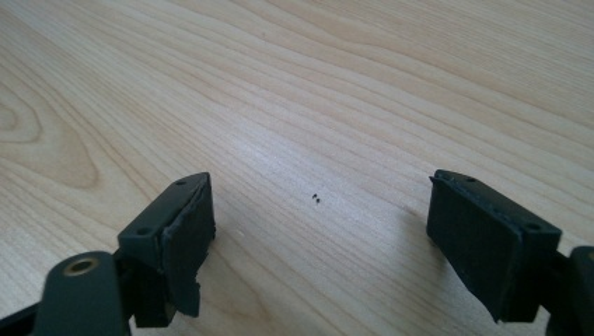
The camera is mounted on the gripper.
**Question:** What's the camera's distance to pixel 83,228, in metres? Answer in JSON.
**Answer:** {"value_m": 0.104}

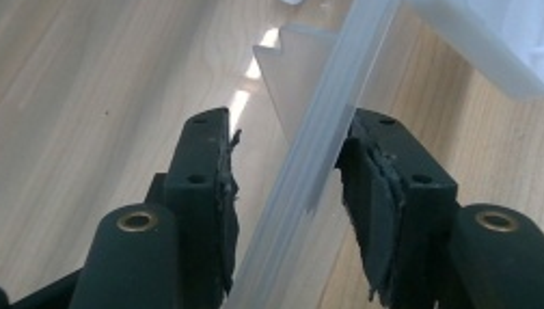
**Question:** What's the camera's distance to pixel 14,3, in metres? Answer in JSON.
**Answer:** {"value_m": 0.248}

